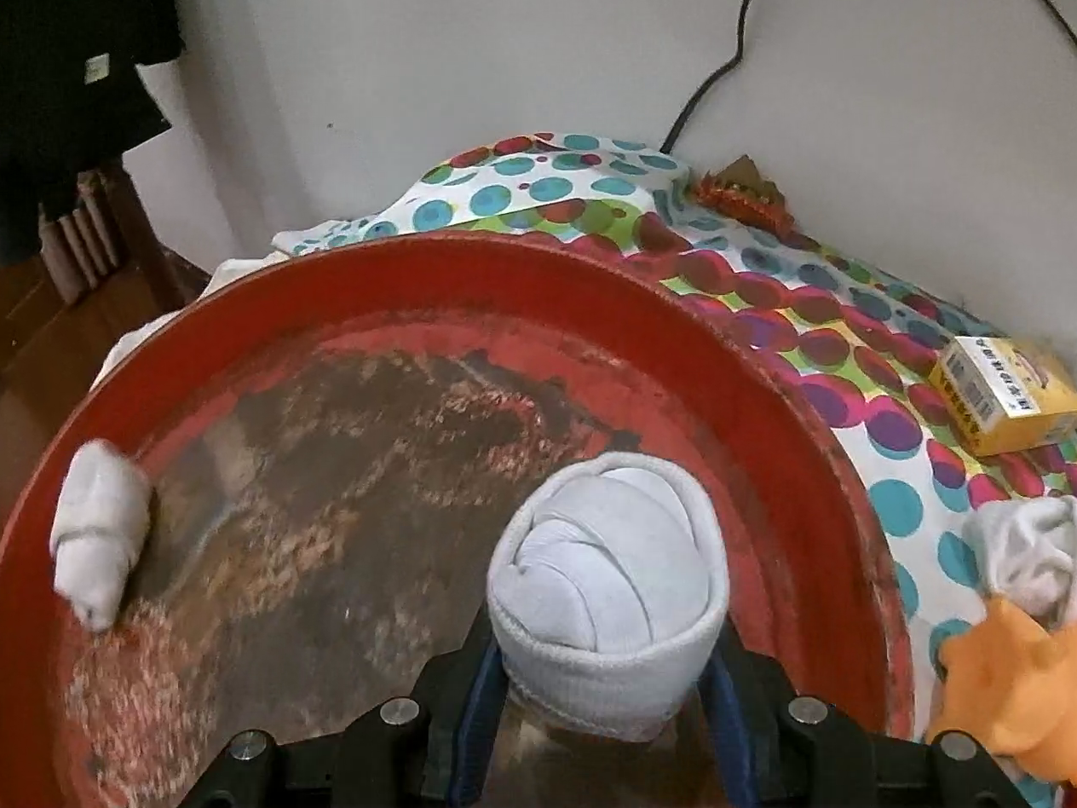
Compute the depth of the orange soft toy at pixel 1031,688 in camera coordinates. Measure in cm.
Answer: Roughly 9.6 cm from the viewpoint.
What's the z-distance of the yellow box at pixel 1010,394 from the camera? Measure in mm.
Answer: Around 179 mm.
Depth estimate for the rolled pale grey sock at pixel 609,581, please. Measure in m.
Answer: 0.085 m or so.
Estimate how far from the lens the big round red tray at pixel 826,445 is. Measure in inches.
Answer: The depth is 5.7 in.
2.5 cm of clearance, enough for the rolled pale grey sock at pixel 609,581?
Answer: nope
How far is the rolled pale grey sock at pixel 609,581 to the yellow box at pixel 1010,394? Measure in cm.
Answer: Best guess: 20.9 cm.
